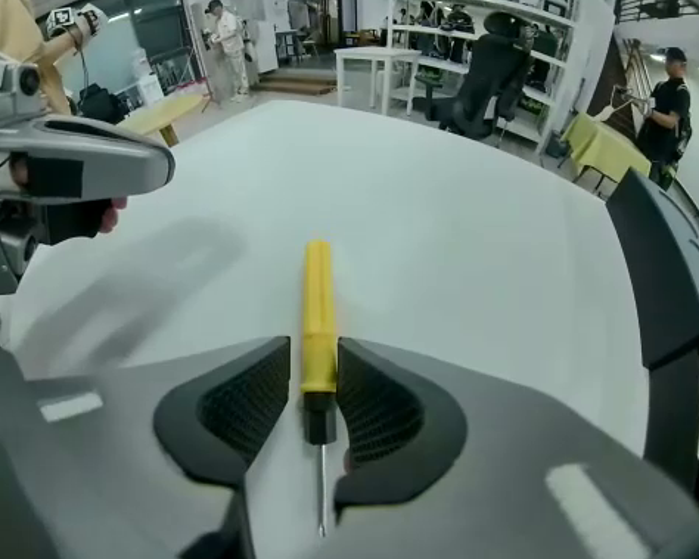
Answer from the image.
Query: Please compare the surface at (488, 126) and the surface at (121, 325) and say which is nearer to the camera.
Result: The surface at (121, 325).
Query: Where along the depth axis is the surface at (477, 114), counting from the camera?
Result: About 1096 millimeters.
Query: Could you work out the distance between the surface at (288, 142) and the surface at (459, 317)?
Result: About 292 millimeters.
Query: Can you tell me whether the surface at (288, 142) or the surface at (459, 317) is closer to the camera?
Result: The surface at (459, 317).
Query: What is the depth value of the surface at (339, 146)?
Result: About 256 millimeters.
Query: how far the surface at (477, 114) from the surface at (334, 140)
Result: About 1448 millimeters.
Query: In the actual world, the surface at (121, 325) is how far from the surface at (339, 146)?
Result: About 306 millimeters.
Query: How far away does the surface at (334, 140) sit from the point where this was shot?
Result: About 265 millimeters.
